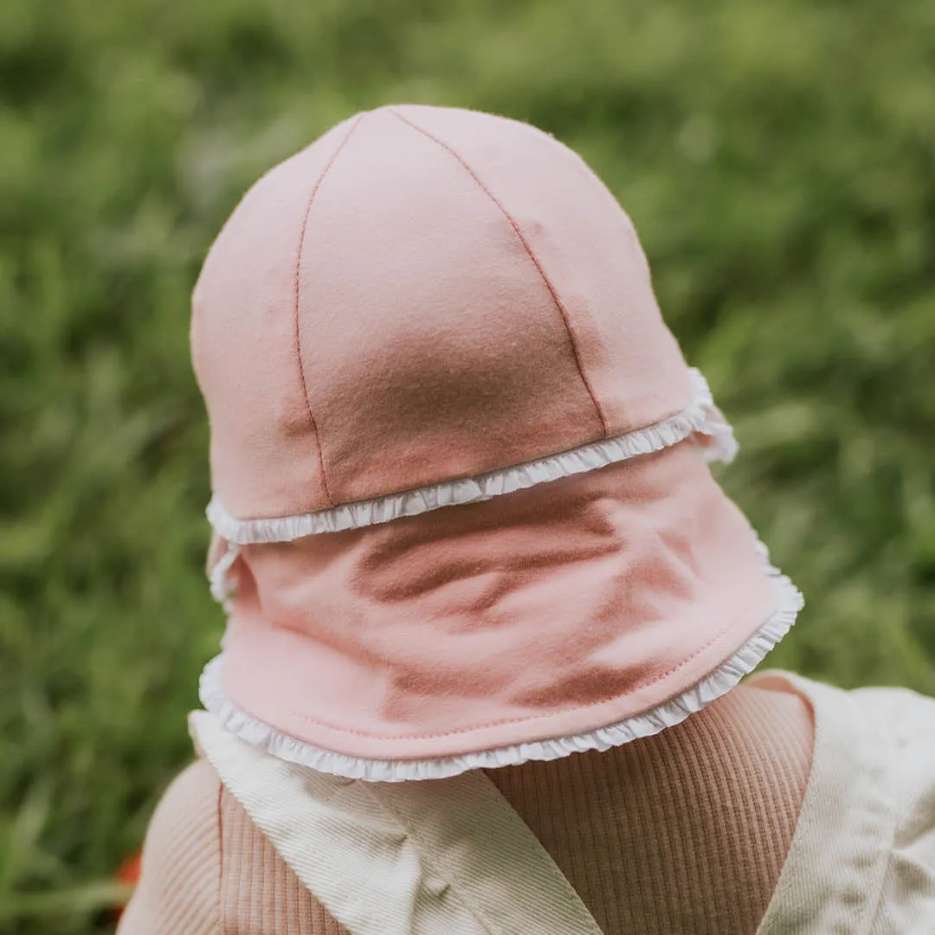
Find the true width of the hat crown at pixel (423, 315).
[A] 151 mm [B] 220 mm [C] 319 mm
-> A
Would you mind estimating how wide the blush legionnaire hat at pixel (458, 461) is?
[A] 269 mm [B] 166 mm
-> B
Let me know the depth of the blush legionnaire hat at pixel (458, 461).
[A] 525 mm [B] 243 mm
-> A
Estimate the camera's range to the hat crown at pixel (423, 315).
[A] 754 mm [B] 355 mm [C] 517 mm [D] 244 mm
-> C
